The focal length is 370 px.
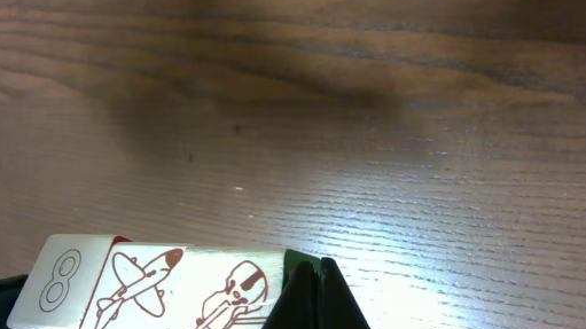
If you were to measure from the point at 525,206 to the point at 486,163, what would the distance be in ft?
0.082

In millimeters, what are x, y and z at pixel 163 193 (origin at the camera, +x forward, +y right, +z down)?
(249, -85, 19)

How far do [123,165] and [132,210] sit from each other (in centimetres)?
3.2

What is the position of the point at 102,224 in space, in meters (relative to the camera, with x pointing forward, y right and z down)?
(0.276, -0.138, 0.043)

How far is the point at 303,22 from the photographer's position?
0.195 metres

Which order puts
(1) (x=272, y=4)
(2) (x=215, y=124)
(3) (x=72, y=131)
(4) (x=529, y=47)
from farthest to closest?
(3) (x=72, y=131) > (2) (x=215, y=124) > (1) (x=272, y=4) > (4) (x=529, y=47)

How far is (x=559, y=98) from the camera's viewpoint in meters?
0.151

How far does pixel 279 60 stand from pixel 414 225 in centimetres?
11.2

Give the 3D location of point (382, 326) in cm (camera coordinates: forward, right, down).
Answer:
(19.5, 4.7, 8.5)

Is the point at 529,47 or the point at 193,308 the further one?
the point at 529,47

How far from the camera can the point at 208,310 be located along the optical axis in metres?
0.109

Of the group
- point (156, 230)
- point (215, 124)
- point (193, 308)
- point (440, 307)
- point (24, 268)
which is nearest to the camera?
point (193, 308)

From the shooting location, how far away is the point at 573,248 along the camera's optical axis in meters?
0.155

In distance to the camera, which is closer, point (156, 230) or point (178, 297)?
point (178, 297)

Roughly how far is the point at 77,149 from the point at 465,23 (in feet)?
0.887

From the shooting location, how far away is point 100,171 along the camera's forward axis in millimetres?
272

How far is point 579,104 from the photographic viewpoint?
0.486 feet

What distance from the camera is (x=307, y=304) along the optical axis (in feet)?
0.237

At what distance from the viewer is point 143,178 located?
0.255 metres

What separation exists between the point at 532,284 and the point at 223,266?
0.140 m

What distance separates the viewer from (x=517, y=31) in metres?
0.155

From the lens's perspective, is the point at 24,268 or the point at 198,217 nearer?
the point at 198,217

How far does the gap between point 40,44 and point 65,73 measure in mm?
37
